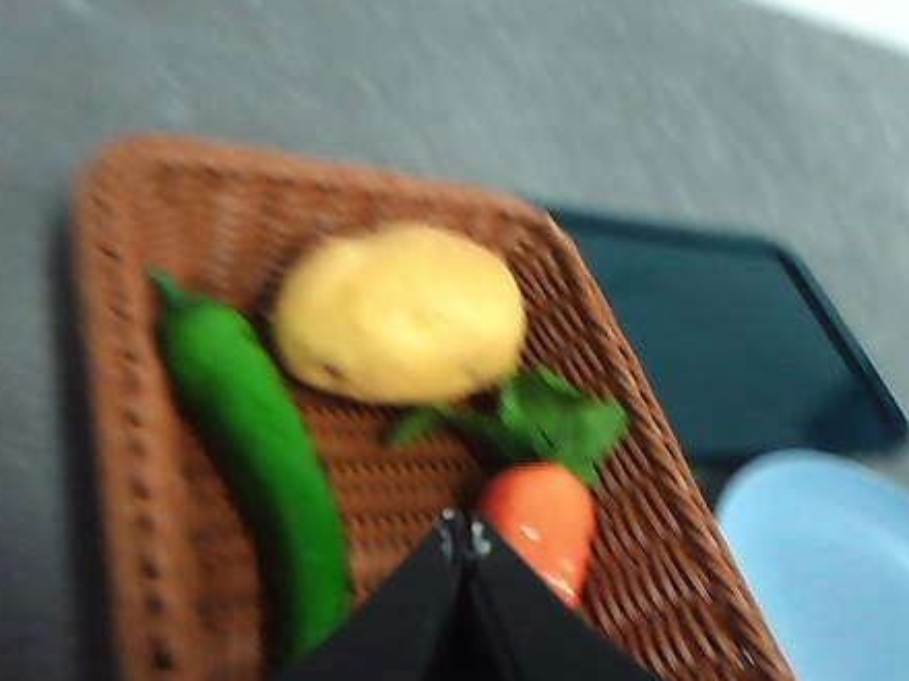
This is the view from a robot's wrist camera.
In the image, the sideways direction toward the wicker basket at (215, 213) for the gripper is left.
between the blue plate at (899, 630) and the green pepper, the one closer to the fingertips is the green pepper.
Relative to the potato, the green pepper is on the left in the image.
